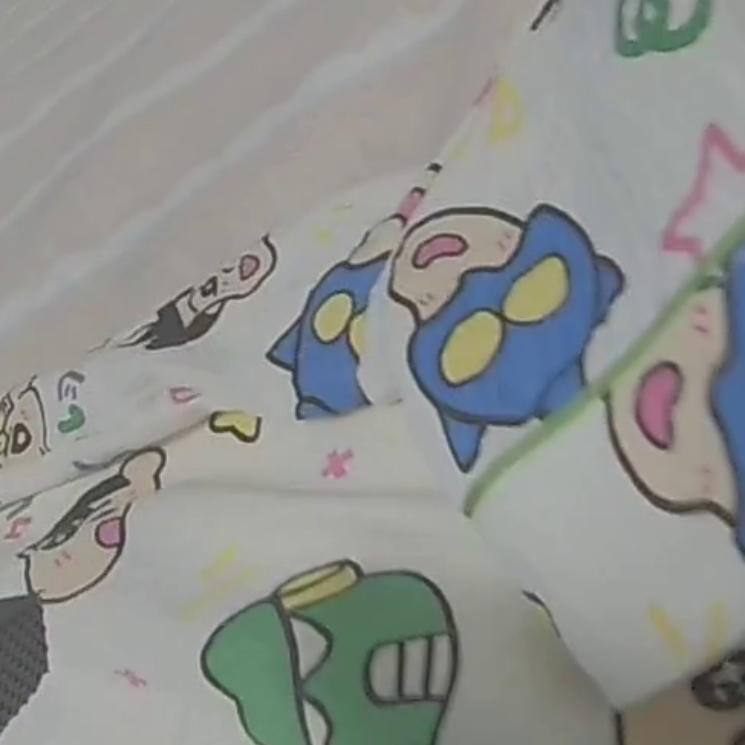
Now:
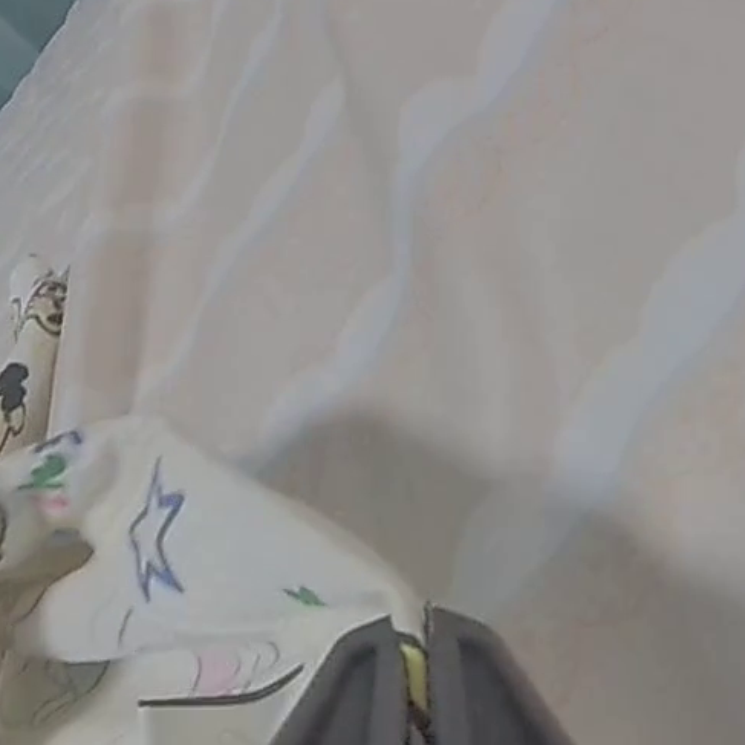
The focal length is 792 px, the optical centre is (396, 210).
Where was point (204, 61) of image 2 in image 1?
out of view
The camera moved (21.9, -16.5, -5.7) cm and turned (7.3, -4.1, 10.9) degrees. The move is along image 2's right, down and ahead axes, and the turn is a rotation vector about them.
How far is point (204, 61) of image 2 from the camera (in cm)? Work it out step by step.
In image 1: out of view, so can't triangulate
Depth by eye ≈ 36.1 cm
